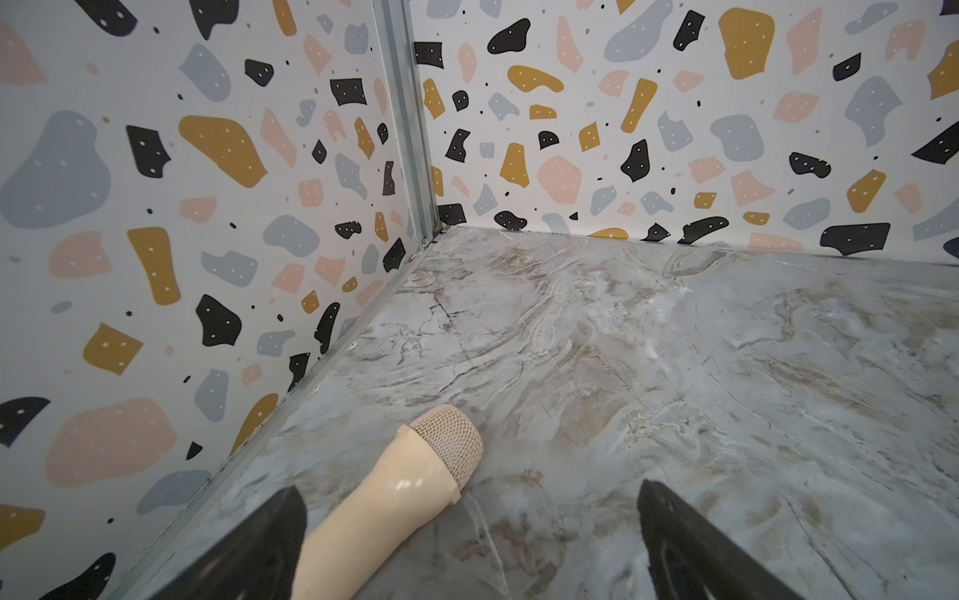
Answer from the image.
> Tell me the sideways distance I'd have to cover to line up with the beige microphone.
2.9 cm left.
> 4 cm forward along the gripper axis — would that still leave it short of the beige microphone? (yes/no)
Yes.
